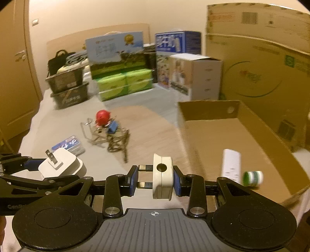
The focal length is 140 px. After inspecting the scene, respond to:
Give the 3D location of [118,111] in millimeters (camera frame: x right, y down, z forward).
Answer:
(-130, -81, 512)

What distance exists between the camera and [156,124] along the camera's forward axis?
16.88 inches

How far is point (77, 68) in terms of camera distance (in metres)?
0.55

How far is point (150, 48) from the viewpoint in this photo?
138.0cm

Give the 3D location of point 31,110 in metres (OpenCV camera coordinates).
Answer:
(-1.571, -0.302, 1.348)

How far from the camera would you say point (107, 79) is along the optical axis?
1.857 ft

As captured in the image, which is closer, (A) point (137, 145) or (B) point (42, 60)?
(A) point (137, 145)

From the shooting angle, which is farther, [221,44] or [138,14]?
[138,14]

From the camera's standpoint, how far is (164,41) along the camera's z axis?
0.54m

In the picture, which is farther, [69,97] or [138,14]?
[138,14]

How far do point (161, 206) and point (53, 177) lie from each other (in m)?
0.17

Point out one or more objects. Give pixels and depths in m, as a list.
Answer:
- round white plug [162, 175]: 0.115 m
- open cardboard box [271, 135]: 0.261 m

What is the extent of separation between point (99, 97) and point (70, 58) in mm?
845

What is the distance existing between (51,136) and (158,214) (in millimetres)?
499

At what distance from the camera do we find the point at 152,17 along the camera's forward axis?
4.711 feet

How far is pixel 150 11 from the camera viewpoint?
138.8cm

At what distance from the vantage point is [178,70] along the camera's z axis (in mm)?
421

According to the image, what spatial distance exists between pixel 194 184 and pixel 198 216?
29 millimetres
